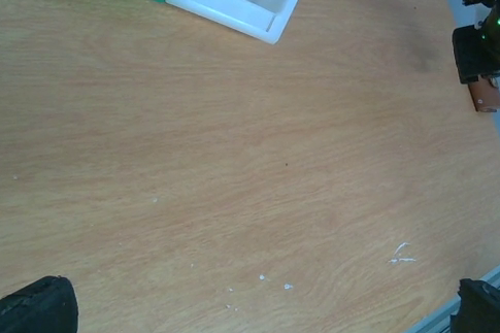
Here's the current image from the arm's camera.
In the approach direction, what's the distance between the fingertips and the white bin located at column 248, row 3? I need it in centimetres.
Answer: 34.5 centimetres
Where does the white bin sit laterally compared with the fingertips? I need it in centimetres.
Answer: 1.8 centimetres to the left
If I want the jaws centered on the white bin vertically in the wrist view, how far up or down do I go? I need it in centimetres.
Answer: 3.6 centimetres up
